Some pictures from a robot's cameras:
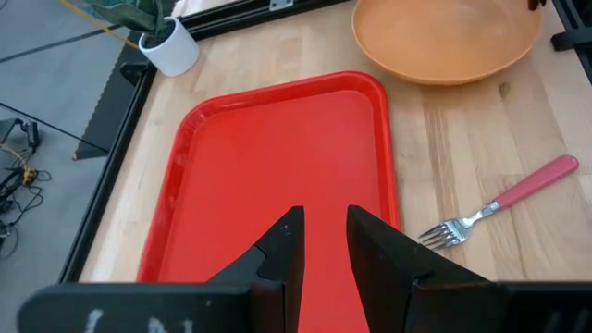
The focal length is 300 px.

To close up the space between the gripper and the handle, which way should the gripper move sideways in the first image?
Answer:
Right
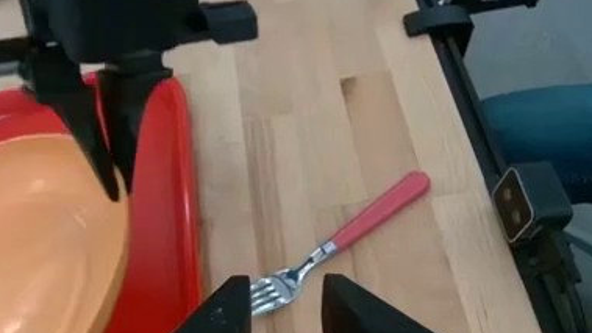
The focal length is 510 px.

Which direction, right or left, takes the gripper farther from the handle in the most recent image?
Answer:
Left
